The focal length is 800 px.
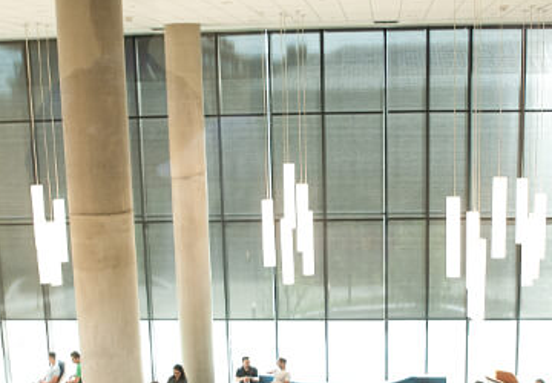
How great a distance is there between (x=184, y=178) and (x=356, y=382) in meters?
4.35

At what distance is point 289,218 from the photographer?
10.6 meters

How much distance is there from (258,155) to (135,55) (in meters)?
2.74

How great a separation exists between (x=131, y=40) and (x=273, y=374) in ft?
20.6

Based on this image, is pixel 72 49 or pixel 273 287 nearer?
pixel 72 49

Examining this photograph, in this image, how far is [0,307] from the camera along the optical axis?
15.2 m

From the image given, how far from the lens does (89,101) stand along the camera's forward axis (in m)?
8.49

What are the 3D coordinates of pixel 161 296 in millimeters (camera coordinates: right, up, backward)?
(-2082, -1929, -14720)

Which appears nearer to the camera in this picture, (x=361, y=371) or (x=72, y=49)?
(x=72, y=49)

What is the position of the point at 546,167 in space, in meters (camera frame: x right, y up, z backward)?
(4.65, 0.41, -13.56)

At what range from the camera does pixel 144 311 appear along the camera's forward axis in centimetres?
1476

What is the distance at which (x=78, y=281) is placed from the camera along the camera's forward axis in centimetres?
872

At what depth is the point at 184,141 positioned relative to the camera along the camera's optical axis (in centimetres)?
1294

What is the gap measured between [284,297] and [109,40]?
22.9ft

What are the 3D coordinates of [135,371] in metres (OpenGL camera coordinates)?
(-1.55, -2.00, -8.87)

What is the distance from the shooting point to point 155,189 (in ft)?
47.9

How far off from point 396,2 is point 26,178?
7962mm

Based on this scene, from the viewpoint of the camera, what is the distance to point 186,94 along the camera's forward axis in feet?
42.2

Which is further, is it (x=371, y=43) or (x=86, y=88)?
(x=371, y=43)

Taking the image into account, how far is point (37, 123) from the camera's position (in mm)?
14902

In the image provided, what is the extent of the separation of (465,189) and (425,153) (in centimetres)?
93
